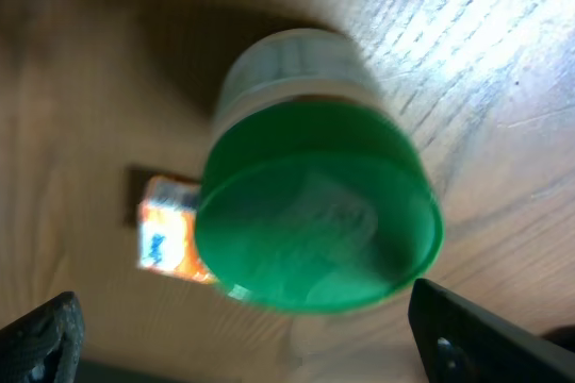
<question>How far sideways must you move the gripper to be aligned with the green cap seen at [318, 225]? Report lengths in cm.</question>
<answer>2.1 centimetres right.</answer>
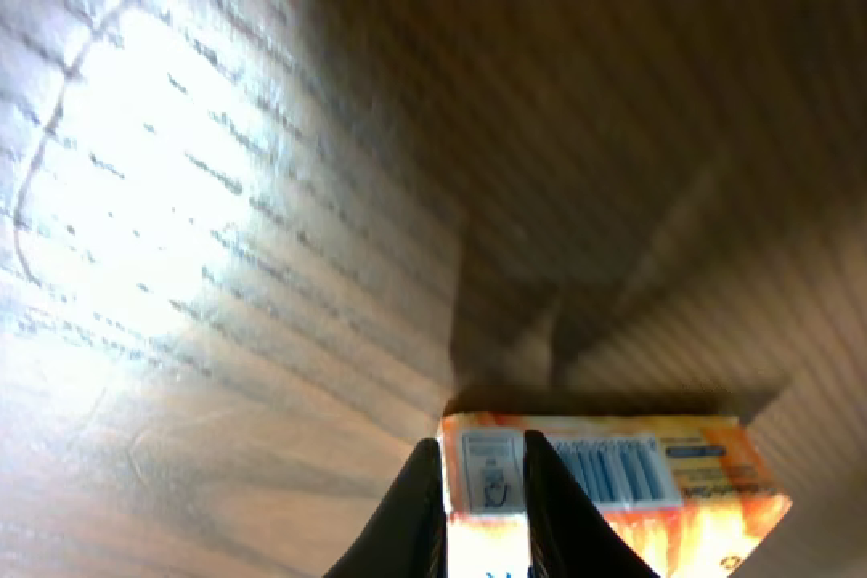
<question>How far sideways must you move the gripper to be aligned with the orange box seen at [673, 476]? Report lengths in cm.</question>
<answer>4.3 centimetres right.</answer>
